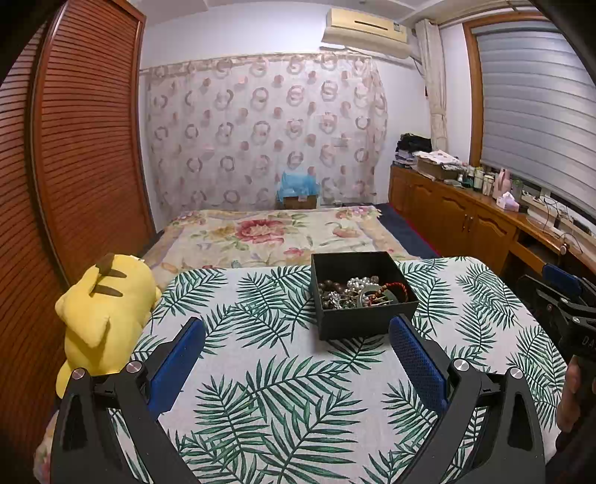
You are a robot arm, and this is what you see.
[INFO] d(the palm-leaf tablecloth near (283, 410), the jewelry near (360, 294)): 18.3 cm.
[INFO] the black box near (367, 320) or the jewelry near (360, 294) farther away: The jewelry.
[INFO] the surface at (161, 139) → the black box near (367, 320) length: 227.4 cm.
[INFO] the palm-leaf tablecloth near (283, 410) depth estimate: 19.8 cm.
